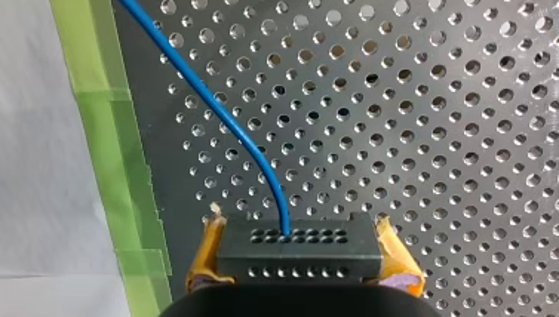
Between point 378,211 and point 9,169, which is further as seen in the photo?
point 9,169

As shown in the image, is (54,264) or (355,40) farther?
(54,264)

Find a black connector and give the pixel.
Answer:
(300, 252)

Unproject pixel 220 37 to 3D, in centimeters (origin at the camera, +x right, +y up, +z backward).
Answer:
(-3.7, 7.6, -28.5)

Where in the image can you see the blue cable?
(218,107)

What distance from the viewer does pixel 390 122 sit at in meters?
0.30

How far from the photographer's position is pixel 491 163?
0.30 m

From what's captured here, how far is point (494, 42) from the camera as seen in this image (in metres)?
0.27

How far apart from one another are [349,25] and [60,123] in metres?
0.21

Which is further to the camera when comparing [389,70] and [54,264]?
[54,264]

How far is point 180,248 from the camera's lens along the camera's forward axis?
350 mm

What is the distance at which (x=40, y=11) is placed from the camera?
0.966 ft

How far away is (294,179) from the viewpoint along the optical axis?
1.040 feet

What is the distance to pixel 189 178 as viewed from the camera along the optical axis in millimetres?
326

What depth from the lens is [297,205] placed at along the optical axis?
0.33 metres

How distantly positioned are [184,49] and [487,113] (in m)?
0.20

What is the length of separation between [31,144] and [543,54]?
35.3 centimetres

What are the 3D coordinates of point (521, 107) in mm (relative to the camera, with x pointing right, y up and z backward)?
(154, 33, -284)

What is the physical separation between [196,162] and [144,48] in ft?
0.27
